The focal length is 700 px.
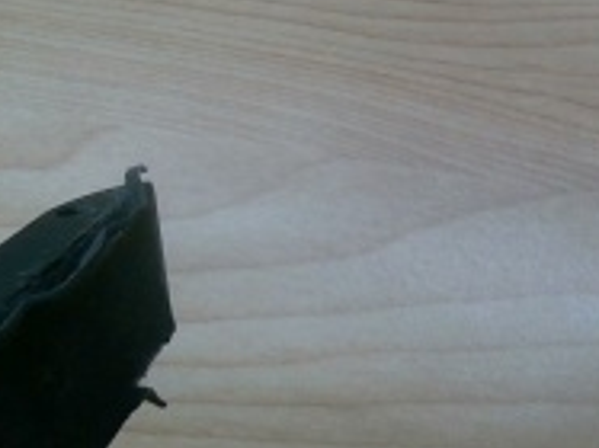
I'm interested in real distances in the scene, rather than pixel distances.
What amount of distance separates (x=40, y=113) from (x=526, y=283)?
0.412 feet

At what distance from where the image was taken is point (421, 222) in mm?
151

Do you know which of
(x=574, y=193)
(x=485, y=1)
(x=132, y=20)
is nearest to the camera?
(x=574, y=193)

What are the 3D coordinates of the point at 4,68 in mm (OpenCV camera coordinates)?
(-74, -40, 194)

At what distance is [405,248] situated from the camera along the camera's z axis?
0.495 ft

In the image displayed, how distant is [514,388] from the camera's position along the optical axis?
13.6 centimetres

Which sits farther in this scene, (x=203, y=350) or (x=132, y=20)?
(x=132, y=20)

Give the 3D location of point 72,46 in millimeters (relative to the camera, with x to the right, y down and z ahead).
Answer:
(-57, -46, 191)

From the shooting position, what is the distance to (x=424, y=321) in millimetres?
145

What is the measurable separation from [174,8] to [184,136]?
38 mm

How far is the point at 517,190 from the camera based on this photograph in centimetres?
14.8

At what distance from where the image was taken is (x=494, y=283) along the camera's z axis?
0.143 m

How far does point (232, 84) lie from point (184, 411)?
0.248ft

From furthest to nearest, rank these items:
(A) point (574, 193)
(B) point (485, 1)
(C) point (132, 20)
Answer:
(C) point (132, 20), (B) point (485, 1), (A) point (574, 193)

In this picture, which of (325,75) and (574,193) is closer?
(574,193)

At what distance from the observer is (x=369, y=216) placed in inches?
6.11

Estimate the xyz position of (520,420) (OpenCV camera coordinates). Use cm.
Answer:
(4.3, 3.9, 13.4)

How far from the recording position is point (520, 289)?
0.463ft

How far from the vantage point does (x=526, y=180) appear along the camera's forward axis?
0.148 m

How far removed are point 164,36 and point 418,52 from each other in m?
0.065

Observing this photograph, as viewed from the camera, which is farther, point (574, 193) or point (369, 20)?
point (369, 20)

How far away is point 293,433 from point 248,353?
0.062 ft

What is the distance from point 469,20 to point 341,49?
0.032m
